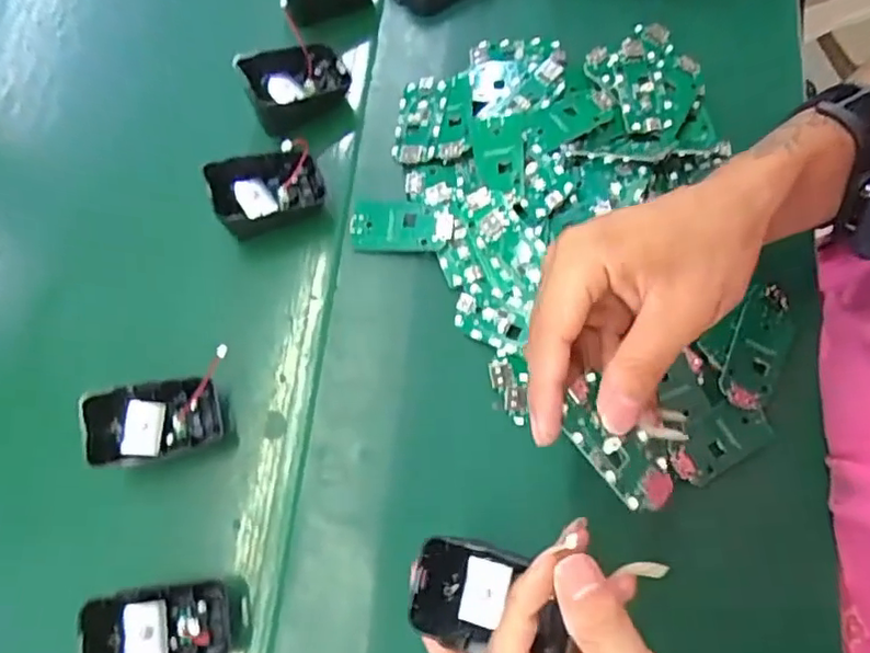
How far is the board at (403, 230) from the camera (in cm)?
39.6
